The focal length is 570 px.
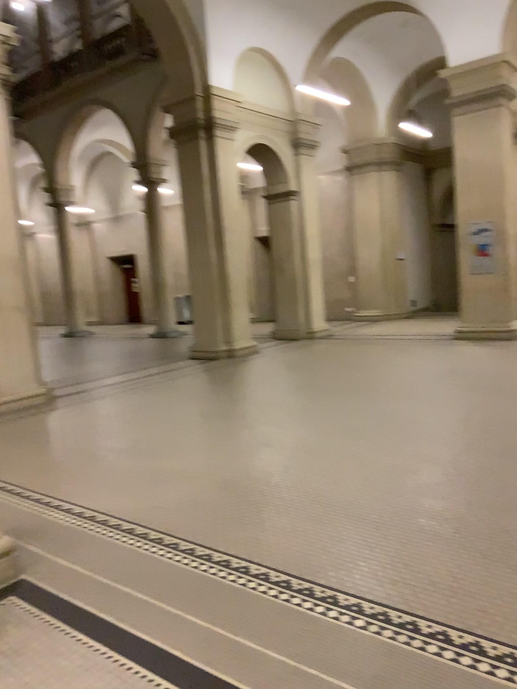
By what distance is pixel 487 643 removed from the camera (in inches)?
83.7

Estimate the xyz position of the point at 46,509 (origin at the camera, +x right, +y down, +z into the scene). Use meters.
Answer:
(-1.41, 1.14, 3.81)

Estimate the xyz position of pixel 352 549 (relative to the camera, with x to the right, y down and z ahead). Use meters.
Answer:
(0.49, 1.08, 2.92)

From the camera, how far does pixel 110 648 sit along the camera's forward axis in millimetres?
2273

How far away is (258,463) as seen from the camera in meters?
4.38

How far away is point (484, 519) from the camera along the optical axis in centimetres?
314

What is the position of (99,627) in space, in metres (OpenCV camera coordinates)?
(-0.67, 1.23, 2.42)

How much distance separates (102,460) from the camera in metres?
4.67

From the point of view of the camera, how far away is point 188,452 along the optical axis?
4.74m

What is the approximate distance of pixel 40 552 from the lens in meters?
3.18

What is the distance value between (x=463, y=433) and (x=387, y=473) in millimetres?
1052

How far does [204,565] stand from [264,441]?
2050mm

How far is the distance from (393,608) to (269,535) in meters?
0.92

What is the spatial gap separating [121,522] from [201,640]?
4.44 ft

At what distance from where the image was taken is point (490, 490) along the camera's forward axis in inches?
139

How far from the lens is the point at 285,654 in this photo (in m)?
2.17
